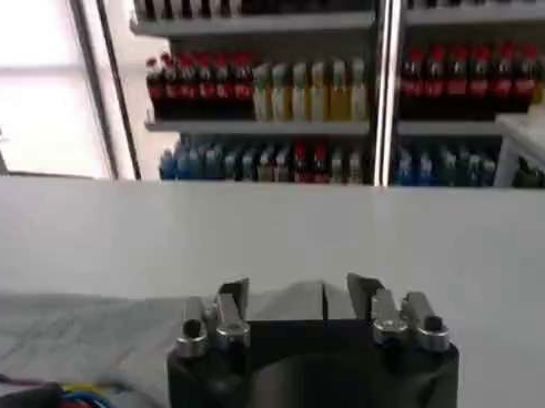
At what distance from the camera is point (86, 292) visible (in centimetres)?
41.1

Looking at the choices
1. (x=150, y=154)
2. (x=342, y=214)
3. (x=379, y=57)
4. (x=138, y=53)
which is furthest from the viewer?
(x=150, y=154)

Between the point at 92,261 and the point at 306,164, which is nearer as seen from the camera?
the point at 92,261

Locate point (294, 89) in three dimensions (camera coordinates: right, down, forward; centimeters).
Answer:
(8.2, -41.6, 133.9)

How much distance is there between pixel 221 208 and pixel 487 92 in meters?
1.073

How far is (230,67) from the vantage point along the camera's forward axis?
1.384 m

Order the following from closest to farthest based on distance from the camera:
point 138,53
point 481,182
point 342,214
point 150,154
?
point 342,214 → point 481,182 → point 138,53 → point 150,154

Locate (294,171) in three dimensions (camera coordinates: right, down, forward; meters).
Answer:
(0.089, -0.128, 1.442)

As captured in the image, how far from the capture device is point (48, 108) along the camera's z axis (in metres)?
2.359

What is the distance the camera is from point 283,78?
134.9 cm

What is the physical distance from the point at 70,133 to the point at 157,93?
124.5 centimetres

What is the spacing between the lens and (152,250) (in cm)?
48.3

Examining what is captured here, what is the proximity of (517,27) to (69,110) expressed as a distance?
94.29 inches

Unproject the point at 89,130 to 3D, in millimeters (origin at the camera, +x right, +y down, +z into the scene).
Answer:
(-1143, -461, 2358)

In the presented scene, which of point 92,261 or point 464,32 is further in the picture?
point 464,32

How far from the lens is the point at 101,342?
338mm

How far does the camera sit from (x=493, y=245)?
443 mm

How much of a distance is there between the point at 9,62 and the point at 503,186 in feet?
8.880

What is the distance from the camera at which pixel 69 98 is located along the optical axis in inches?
90.39

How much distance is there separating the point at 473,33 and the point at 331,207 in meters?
1.249

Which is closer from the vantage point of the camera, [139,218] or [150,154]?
[139,218]

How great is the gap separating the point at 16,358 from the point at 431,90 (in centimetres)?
129.2

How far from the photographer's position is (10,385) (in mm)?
308
